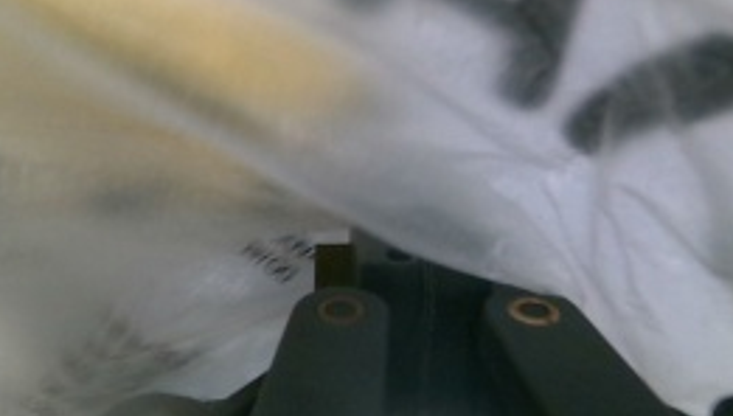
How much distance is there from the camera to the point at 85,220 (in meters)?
0.103

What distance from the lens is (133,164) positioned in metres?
0.108

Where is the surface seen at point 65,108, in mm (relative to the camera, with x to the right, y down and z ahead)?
(-54, -18, 106)

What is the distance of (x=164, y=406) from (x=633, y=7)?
0.447 feet

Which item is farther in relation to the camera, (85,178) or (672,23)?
(672,23)

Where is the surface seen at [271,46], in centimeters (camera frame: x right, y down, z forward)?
(-2.0, -3.4, 12.6)

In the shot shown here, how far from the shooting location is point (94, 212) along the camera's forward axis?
0.340ft

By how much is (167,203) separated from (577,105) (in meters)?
0.095

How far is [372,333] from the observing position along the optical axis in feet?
0.219

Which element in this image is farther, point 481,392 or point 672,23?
point 672,23

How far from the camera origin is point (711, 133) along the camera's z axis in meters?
0.149

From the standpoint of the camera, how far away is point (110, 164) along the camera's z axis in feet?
0.348

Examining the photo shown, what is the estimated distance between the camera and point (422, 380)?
3.16 inches

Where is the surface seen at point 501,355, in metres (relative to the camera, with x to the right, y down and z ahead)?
(0.014, 0.016, 0.067)

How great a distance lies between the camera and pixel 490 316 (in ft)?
0.231

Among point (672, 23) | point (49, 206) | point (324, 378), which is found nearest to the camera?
point (324, 378)

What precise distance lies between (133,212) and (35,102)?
26mm

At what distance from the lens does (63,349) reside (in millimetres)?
100

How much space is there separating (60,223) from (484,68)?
3.71 inches

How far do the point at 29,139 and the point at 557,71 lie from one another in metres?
0.112

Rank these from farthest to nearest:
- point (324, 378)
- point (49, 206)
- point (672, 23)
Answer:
1. point (672, 23)
2. point (49, 206)
3. point (324, 378)

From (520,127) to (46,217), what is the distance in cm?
10.0
